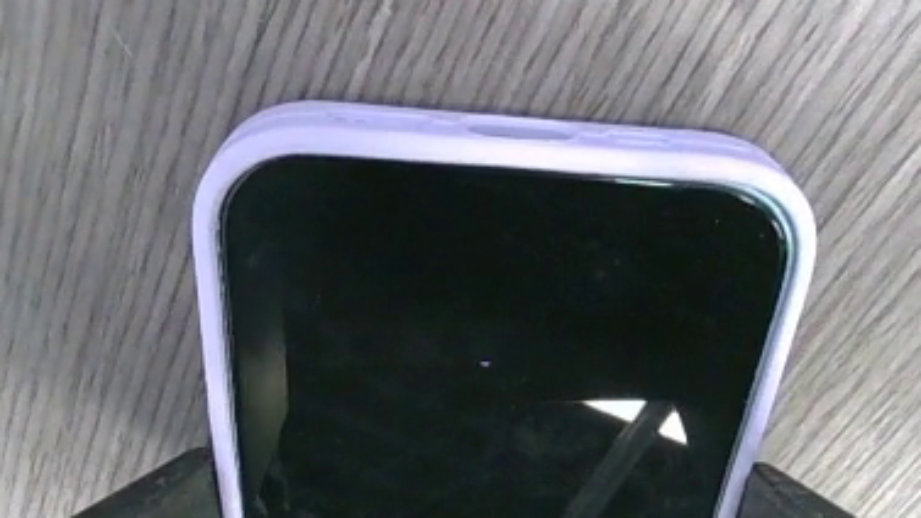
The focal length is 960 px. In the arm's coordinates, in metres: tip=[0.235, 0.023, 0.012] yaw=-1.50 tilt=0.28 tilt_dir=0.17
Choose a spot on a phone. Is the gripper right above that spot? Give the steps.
Phone: at (492, 350)
Spot straight below the gripper: (476, 488)
Error right in the picture: about 0.003 m
Error up in the picture: about 0.030 m
Picture right, in the arm's axes = (cos(yaw), sin(yaw)) = (cos(-1.50), sin(-1.50)) = (0.071, -0.997)
Picture up, in the arm's axes = (-sin(yaw), cos(yaw)) = (0.997, 0.071)
Move = error right * picture right + error up * picture up = 0.003 * (0.071, -0.997) + 0.030 * (0.997, 0.071) = (0.030, -0.001) m
Goal = tip + move = (0.235, 0.023) + (0.030, -0.001) = (0.265, 0.022) m
Length of the move = sqrt(0.030^2 + (-0.001)^2) = 0.030 m
Lined up (within 0.02 m)? 0.030 >= 0.02, so no
